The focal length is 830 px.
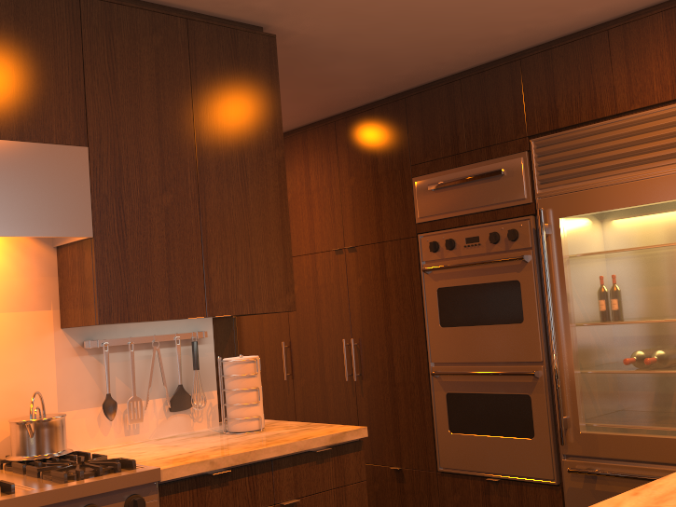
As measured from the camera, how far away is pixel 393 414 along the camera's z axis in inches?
188

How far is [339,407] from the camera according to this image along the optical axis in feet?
16.8

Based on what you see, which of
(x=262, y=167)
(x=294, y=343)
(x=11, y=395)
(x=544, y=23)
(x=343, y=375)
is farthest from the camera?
(x=294, y=343)

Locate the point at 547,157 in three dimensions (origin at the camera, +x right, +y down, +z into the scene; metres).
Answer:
(1.01, -0.47, 4.01)

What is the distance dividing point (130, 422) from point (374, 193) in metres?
2.24

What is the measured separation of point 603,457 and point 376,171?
203cm

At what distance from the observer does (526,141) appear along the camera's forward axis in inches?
161

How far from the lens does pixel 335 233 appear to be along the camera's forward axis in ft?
16.8

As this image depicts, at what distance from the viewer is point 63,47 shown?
2860 mm

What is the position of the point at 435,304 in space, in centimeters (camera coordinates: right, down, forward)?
(53, 28, 452)

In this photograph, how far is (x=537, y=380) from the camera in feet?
13.3

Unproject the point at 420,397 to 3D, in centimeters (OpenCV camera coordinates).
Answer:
(46, 80, 462)

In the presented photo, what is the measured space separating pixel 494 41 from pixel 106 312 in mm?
2270

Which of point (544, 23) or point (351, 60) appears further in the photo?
point (351, 60)

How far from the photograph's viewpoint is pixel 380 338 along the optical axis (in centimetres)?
485

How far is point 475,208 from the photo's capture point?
433cm

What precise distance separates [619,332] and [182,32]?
2.30m

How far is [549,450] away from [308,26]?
2.29 m

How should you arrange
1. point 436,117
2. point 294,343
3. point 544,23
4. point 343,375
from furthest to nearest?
point 294,343 → point 343,375 → point 436,117 → point 544,23

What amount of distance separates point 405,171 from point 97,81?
7.08 feet

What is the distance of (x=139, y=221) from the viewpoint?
9.79ft

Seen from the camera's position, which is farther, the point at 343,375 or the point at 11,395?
the point at 343,375

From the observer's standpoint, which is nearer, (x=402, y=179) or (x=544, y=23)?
(x=544, y=23)
